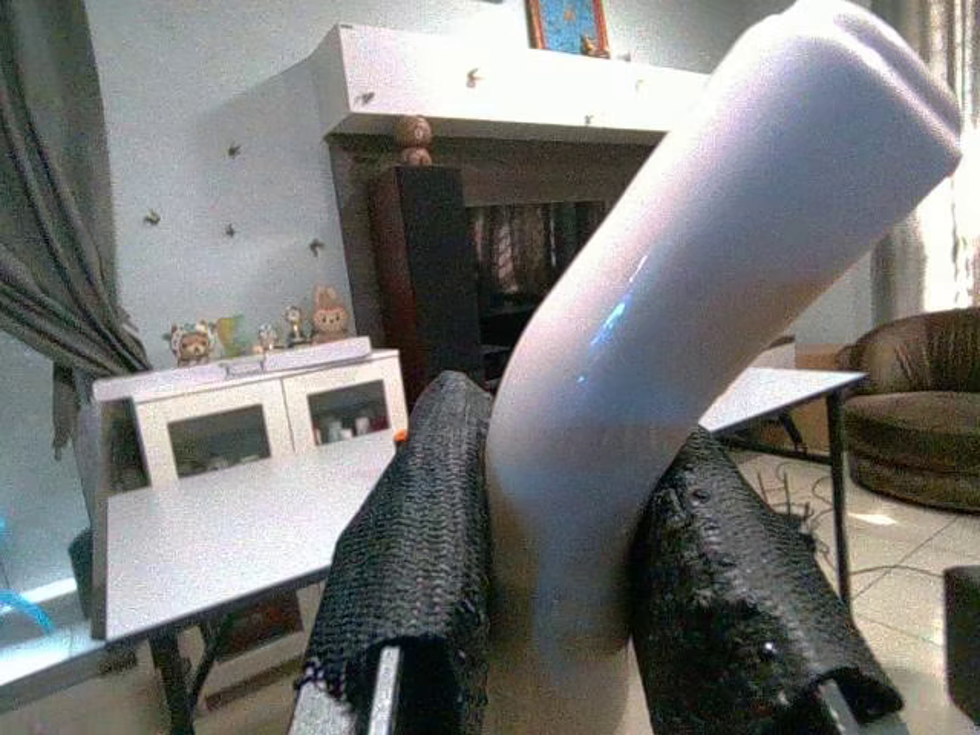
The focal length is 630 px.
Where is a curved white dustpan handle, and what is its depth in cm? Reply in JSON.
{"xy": [787, 92], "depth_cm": 6.1}
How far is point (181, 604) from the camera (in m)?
0.742
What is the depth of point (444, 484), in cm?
6.7
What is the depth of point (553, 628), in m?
0.074
